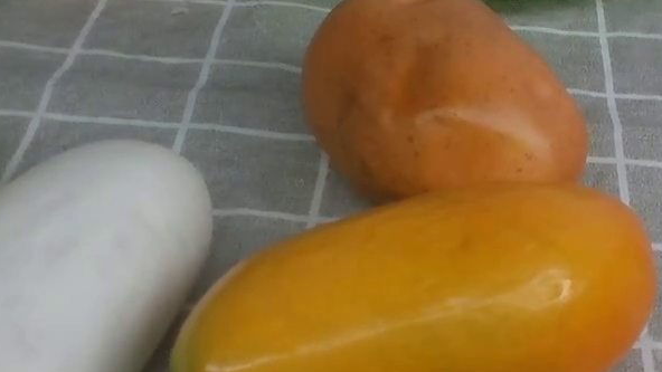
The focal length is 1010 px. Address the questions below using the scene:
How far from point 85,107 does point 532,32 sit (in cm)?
16.8

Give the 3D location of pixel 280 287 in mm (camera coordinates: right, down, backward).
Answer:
(-11, 22, -217)

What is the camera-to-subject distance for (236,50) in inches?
14.88

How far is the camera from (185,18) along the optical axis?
1.290ft

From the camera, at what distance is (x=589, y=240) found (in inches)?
8.69

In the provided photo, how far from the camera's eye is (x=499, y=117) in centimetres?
26.8

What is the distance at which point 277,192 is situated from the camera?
321 millimetres

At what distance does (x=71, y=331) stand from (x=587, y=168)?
0.593 feet

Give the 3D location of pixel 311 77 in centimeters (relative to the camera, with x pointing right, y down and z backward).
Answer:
(-0.6, -3.3, -30.9)

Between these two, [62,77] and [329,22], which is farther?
[62,77]

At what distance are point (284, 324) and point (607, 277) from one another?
72 mm

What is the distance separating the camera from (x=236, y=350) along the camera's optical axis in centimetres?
20.9

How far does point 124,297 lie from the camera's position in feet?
0.765

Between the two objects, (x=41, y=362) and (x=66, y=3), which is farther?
(x=66, y=3)

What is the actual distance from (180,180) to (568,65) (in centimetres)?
17.1

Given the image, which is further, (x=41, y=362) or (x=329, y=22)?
(x=329, y=22)

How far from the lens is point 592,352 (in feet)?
0.720

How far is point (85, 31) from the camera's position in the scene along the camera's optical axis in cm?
38.6

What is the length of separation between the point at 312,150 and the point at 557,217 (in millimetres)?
128

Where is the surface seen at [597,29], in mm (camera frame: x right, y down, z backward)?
(103, -61, -389)

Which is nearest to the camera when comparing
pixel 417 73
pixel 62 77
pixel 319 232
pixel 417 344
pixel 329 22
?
pixel 417 344

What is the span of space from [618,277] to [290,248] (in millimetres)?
74

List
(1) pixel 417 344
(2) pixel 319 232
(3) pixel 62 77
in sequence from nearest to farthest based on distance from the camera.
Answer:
(1) pixel 417 344, (2) pixel 319 232, (3) pixel 62 77
